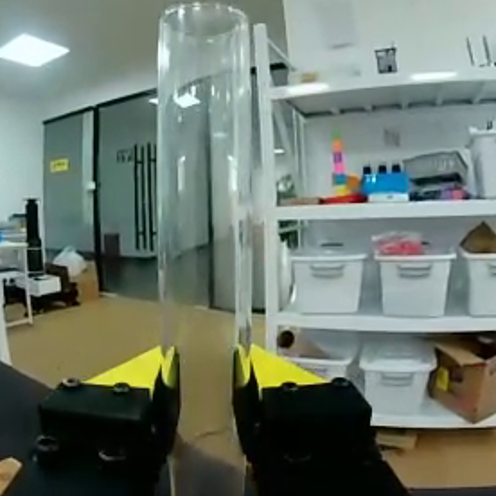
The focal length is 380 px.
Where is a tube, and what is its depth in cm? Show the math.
Pixel: (203, 36)
Endpoints: (162, 310), (248, 310)
Apparent span = 248 - 162 = 86 px
Physical span ≈ 2.3 cm
Depth = focal length × physical span / apparent span = 380 × 2.3 / 86 = 10.2 cm
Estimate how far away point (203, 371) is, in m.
0.10
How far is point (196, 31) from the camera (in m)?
0.10
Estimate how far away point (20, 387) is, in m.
0.44
